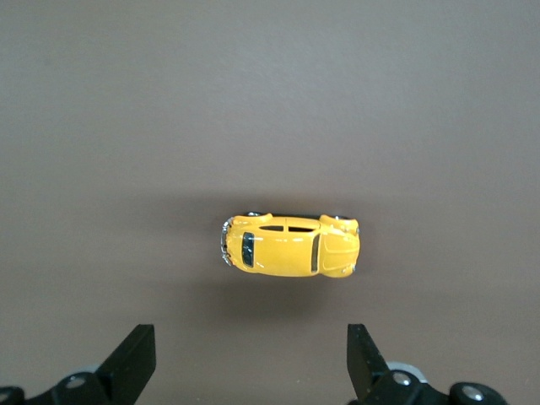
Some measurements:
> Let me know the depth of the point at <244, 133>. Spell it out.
twenty-six centimetres
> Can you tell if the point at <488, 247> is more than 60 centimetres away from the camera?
no
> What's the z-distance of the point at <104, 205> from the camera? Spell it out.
twenty-seven centimetres
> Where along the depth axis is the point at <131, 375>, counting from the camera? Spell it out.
thirteen centimetres
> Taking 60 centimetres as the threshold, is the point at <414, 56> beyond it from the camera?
no
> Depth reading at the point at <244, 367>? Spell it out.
thirty centimetres
